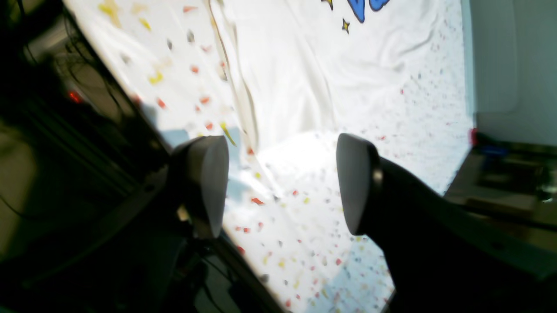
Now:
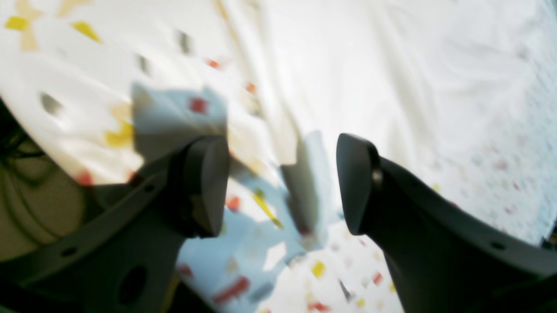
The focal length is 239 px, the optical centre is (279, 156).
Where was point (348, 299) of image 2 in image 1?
[275, 200]
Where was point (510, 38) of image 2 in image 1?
[387, 57]
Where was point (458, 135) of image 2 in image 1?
[349, 113]
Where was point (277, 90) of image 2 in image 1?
[237, 68]
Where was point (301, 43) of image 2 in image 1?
[252, 44]
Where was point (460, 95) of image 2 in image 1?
[351, 88]
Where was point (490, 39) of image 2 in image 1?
[372, 56]
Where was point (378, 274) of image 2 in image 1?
[295, 189]
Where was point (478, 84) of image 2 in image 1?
[364, 83]
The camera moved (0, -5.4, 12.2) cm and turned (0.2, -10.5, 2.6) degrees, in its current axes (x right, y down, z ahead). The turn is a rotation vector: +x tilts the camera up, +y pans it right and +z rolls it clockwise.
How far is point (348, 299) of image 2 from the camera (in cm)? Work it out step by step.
Same point in image 1: (275, 200)
Lens distortion: small
Corrected for the turn = (275, 200) rotated by (-0.2, 10.5, -2.6) degrees = (321, 201)
Disparity in y = 201 - 299 = -98 px
Pixels from centre = 201 - 156 = 45 px
Depth = (focal length × move down - pixels from centre × move ahead) / disparity = (239 × (-5.4) - 45 × 12.2) / (-98) = (-1290.6 - 549) / (-98) = -1839.6 / (-98) = 18.8 cm
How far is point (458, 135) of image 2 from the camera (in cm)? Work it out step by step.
Same point in image 1: (349, 113)
Lens distortion: small
Corrected for the turn = (349, 113) rotated by (-0.2, 10.5, -2.6) degrees = (398, 106)
Disparity in x = 398 - 458 = -60 px
Pixels from centre = 398 - 279 = 119 px
Depth = (focal length × move right - pixels from centre × move ahead) / disparity = (239 × 0 - 119 × 12.2) / (-60) = (0 - 1451.8) / (-60) = -1451.8 / (-60) = 24.2 cm
